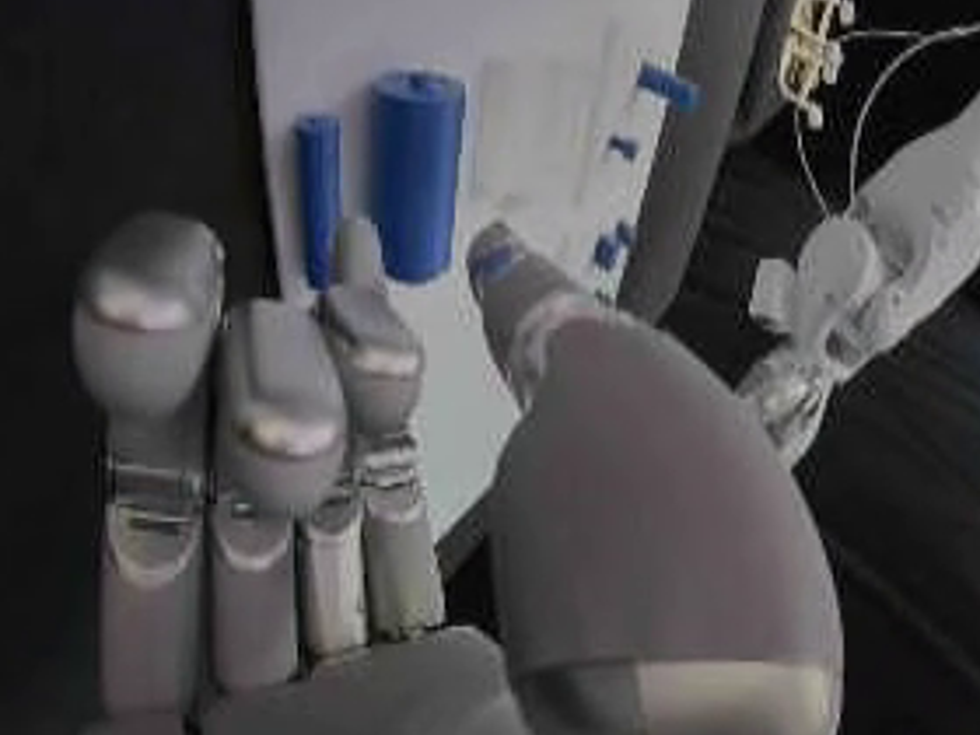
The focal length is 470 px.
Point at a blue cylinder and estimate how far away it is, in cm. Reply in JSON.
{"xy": [418, 117], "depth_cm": 14.7}
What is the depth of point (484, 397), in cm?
32.5
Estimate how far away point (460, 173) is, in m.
0.213
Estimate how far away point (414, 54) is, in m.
0.164
